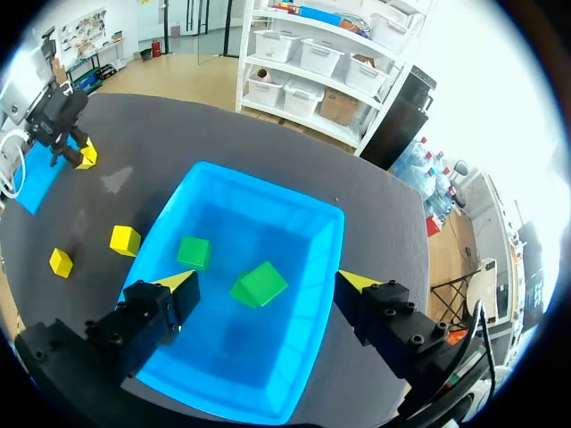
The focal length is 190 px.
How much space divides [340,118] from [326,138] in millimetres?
218

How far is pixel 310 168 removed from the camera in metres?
0.309

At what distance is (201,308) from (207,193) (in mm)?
137

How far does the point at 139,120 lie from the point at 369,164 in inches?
20.47

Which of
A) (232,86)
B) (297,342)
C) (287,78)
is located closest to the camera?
(297,342)

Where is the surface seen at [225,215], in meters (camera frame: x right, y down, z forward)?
(-0.063, 0.009, 0.236)

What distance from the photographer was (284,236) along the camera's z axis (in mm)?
235

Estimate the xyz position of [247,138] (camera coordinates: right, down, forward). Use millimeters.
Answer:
(-48, -126, 322)

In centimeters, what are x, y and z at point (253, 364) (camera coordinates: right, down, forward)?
(-2.2, 17.0, 15.3)

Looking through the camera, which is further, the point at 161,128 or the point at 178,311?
the point at 161,128

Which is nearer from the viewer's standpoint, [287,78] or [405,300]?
[405,300]

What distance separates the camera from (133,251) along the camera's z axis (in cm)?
18.0

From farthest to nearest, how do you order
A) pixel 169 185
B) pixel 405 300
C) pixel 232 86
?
pixel 232 86 > pixel 169 185 > pixel 405 300

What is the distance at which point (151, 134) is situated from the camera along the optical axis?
0.981 ft

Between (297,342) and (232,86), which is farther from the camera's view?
(232,86)

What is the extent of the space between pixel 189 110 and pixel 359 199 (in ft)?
1.293

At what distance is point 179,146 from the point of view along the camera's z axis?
291mm

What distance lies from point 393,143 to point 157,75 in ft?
9.947

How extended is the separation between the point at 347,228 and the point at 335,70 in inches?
53.11

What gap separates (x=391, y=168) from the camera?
138.8 centimetres

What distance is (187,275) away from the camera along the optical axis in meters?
0.090

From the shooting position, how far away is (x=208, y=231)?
0.730ft

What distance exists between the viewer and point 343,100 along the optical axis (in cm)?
120.6
